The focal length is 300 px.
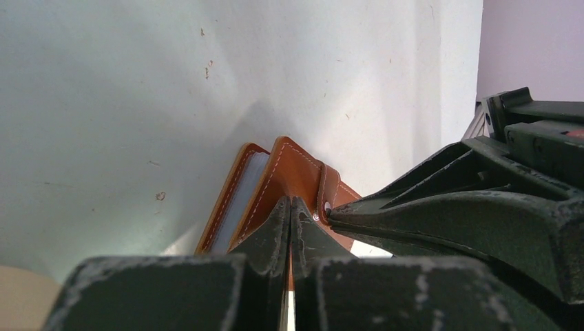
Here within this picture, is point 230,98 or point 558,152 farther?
point 230,98

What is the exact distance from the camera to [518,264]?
7.4 cm

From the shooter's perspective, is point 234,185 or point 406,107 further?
point 406,107

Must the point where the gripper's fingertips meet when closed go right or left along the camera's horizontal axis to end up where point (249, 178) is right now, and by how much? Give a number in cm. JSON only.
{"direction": "left", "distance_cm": 2.1}

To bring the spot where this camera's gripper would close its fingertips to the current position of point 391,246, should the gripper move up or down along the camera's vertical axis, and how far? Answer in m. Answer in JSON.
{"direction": "down", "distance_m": 0.018}

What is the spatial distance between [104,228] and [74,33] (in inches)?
2.67

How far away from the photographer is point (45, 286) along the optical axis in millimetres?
87

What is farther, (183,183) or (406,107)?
(406,107)

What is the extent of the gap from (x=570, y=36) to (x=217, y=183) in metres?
0.592

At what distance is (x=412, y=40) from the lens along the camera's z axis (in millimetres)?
279

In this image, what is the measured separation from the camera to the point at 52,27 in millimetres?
88

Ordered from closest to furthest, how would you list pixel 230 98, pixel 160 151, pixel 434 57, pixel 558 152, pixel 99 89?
pixel 558 152
pixel 99 89
pixel 160 151
pixel 230 98
pixel 434 57

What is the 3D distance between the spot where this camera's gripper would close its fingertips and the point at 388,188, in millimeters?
55

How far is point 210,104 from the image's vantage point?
0.134 metres

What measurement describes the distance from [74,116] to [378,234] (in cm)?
12.9

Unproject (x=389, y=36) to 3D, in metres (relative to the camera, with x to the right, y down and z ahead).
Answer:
(0.080, -0.108, 0.244)

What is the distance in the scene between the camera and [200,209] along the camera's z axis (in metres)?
0.141

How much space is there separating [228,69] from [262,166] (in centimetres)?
5.1

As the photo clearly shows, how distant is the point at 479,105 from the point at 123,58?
654mm

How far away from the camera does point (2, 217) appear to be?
8.9 cm

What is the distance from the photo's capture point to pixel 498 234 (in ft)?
0.264

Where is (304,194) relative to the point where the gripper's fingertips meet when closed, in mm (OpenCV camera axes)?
(8, -3, 8)

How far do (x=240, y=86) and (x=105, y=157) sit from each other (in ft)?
0.220

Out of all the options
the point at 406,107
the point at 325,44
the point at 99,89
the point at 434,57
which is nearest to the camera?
the point at 99,89

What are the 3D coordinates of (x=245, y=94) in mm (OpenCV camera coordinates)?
(-24, -36, 147)

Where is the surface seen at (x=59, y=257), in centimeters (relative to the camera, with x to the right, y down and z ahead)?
(-8.1, 3.1, 10.1)

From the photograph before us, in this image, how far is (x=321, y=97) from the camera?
0.193 metres
